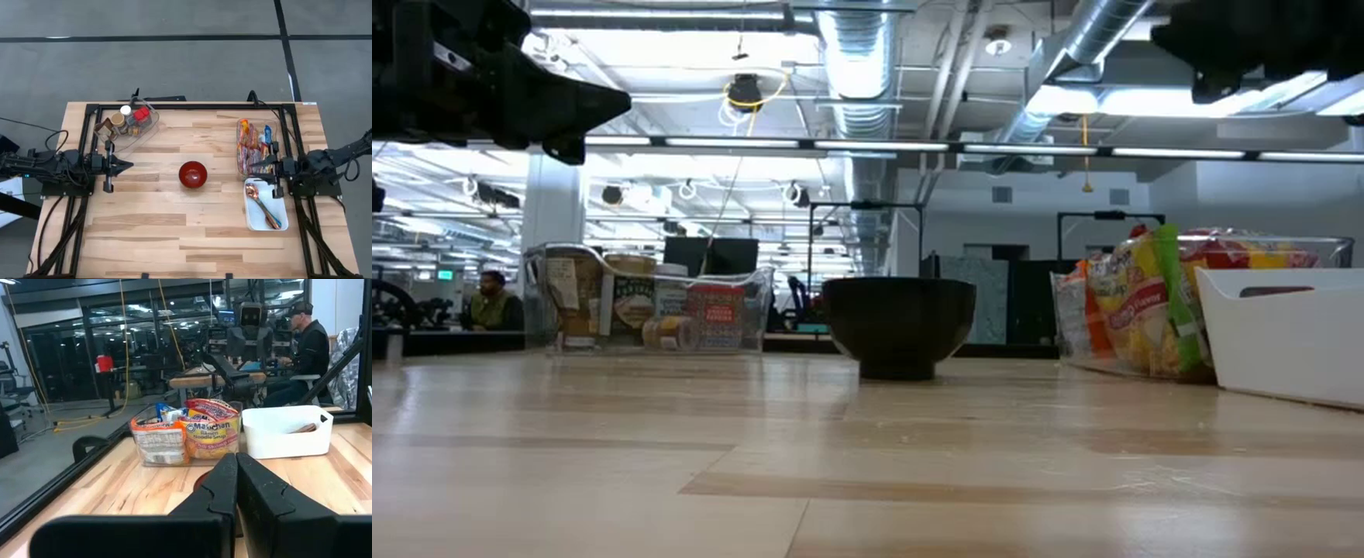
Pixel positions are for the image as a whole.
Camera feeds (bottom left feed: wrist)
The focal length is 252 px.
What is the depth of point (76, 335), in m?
4.393
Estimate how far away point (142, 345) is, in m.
4.405
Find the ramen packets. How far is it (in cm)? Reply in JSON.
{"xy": [213, 434], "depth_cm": 56.9}
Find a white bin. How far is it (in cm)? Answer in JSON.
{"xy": [284, 441], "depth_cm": 57.0}
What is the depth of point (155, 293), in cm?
420.7
